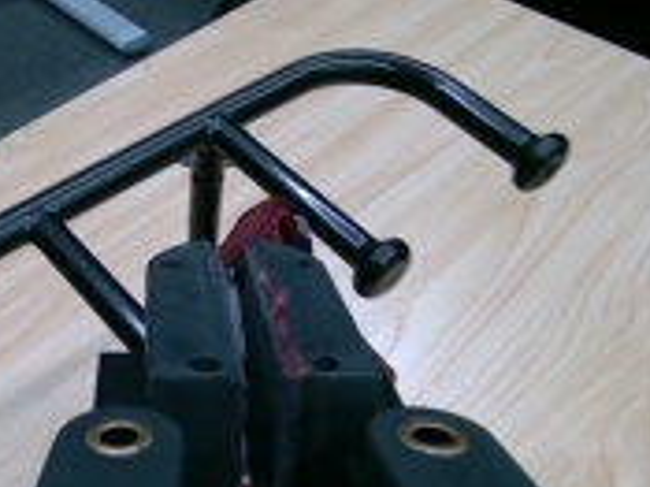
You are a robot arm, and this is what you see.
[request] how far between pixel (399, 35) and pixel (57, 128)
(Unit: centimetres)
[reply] I get 23.0 cm.
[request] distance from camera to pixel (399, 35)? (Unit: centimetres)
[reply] 54.3 cm or so.
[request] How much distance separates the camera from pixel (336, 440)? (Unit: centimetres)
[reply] Pixel (336, 440) sits about 7.9 cm away.
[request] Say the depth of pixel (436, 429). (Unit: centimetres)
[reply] The depth is 7.6 cm.
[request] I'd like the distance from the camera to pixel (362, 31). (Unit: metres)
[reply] Maybe 0.542 m.
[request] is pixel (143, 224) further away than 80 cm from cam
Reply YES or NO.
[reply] NO.
